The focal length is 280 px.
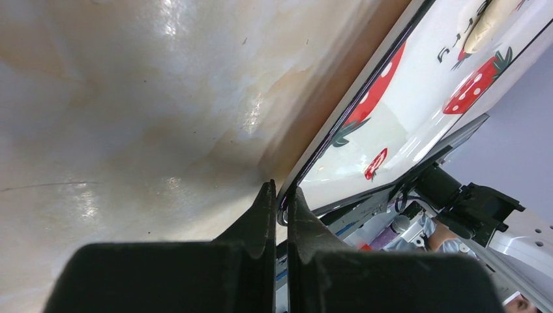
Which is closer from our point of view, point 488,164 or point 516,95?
point 516,95

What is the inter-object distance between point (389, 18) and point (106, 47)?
0.108m

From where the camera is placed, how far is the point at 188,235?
13.6 cm

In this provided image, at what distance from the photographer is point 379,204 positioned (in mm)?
473

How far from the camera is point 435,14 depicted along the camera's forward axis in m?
0.139

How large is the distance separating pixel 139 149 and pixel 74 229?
35mm

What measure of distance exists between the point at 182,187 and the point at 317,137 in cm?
7.0

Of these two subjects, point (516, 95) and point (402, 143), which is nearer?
point (402, 143)

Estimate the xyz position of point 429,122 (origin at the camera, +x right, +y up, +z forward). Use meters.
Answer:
(0.158, 0.037, 0.299)

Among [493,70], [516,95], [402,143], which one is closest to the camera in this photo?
[402,143]

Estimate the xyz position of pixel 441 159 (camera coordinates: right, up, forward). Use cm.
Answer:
(32.3, -0.6, 56.6)

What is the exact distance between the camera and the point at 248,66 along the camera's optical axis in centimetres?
8.7

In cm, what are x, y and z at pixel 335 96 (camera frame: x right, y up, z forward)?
(2.6, 2.9, 13.6)

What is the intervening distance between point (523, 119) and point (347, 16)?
746mm

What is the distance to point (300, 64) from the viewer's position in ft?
0.337

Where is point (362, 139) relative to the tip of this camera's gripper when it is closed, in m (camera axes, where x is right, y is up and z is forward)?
(0.057, 0.031, 0.049)

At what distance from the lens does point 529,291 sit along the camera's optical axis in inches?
24.38

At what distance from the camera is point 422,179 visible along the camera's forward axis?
502 millimetres

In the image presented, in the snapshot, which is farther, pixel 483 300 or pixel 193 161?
pixel 193 161

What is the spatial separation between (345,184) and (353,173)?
0.014 m

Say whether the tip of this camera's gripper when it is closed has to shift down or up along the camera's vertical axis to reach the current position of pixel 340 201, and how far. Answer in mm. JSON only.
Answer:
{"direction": "down", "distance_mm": 26}

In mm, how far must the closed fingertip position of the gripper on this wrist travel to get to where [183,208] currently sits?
51

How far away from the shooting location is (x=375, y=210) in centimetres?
47.7

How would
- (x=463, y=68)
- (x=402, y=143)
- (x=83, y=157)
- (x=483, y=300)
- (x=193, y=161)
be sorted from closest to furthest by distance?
(x=483, y=300), (x=83, y=157), (x=193, y=161), (x=463, y=68), (x=402, y=143)

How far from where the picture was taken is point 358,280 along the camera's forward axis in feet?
0.103

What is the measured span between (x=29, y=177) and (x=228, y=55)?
0.190 ft

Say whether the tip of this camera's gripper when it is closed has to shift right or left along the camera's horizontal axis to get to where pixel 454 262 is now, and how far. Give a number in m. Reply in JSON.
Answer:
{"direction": "right", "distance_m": 0.020}
